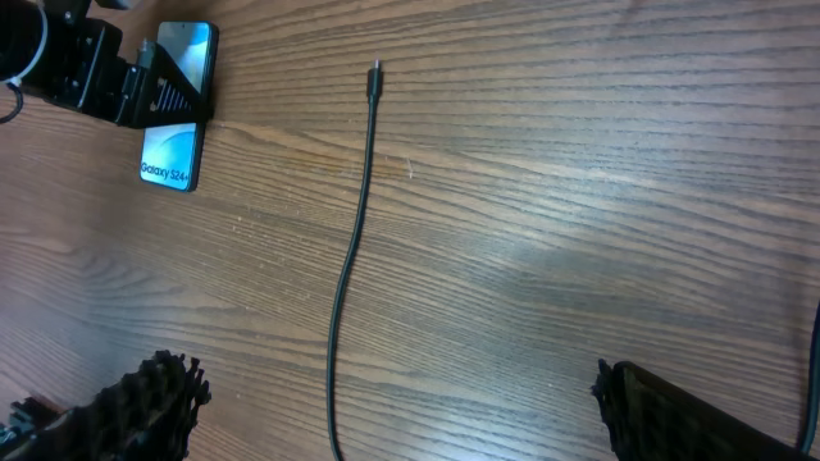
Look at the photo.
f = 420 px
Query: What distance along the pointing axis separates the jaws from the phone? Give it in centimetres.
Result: ~34.7 cm
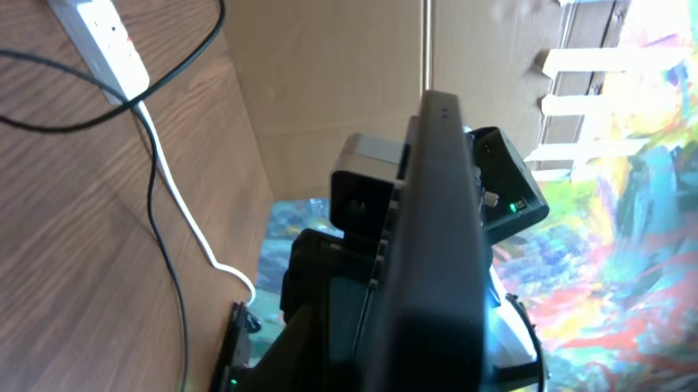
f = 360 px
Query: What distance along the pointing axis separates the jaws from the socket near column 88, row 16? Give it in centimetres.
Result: ~30.9 cm
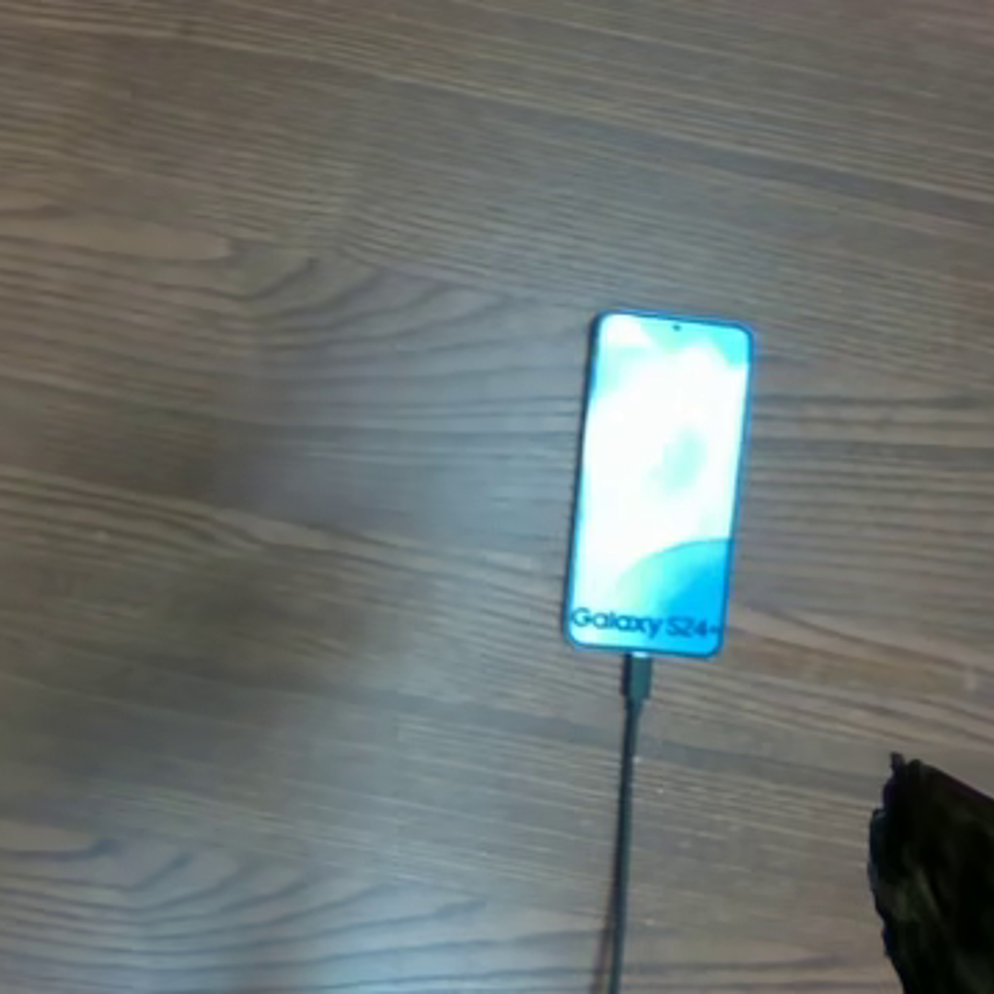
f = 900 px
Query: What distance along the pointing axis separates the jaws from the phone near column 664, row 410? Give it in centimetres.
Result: ~32.4 cm
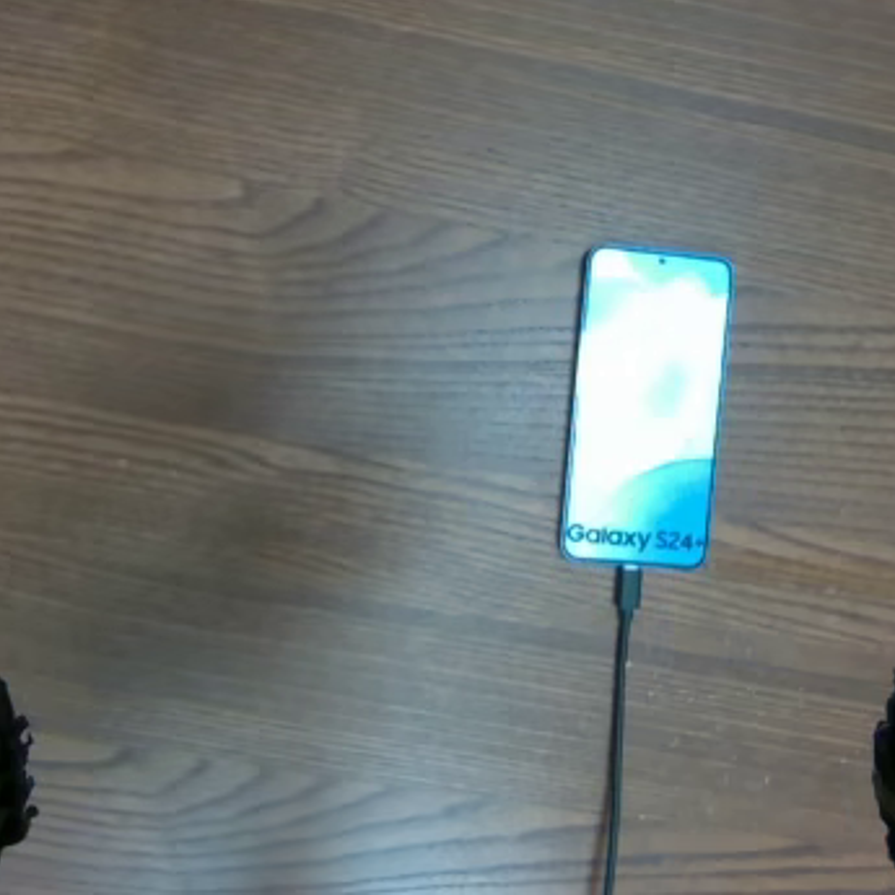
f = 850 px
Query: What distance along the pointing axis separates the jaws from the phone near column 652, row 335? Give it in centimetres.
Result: ~32.8 cm
